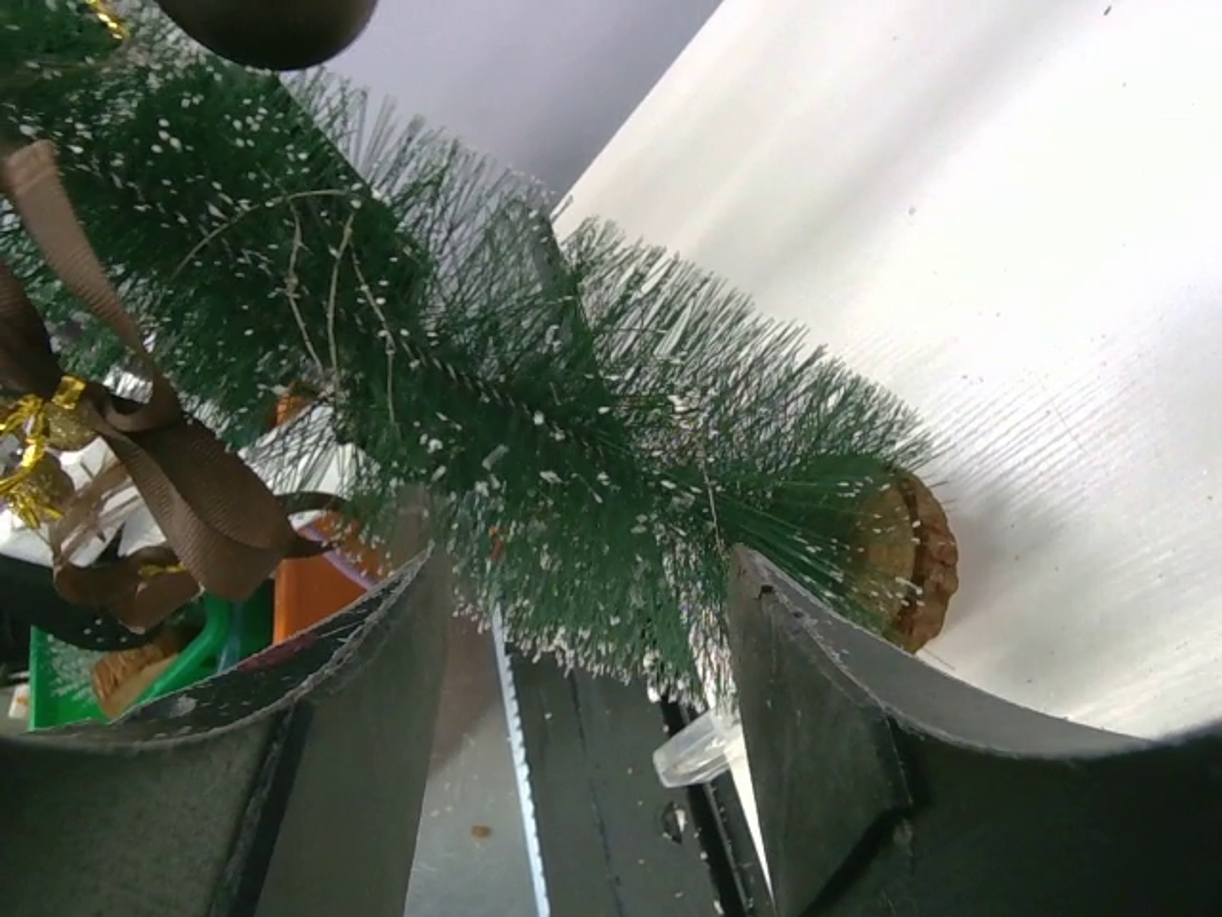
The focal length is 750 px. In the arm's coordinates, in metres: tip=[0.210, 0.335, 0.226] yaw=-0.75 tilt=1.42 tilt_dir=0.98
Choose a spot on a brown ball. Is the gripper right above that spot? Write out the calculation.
Brown ball: at (252, 33)
Where the gripper would land: (999, 701)
Offset right in the image ≈ -0.014 m
Offset up in the image ≈ 0.096 m
Image right, in the arm's axes = (cos(yaw), sin(yaw)) = (cos(-0.75), sin(-0.75)) = (0.732, -0.682)
Image up, in the arm's axes = (-sin(yaw), cos(yaw)) = (0.682, 0.732)
Move = offset right · image right + offset up · image up = -0.014 · (0.732, -0.682) + 0.096 · (0.682, 0.732) = (0.055, 0.080) m
New position = tip + move = (0.210, 0.335) + (0.055, 0.080) = (0.265, 0.415) m
Distance to move = √(0.055² + 0.080²) = 0.097 m
Lined up (within 0.02 m)? 0.097 ≥ 0.02, so no
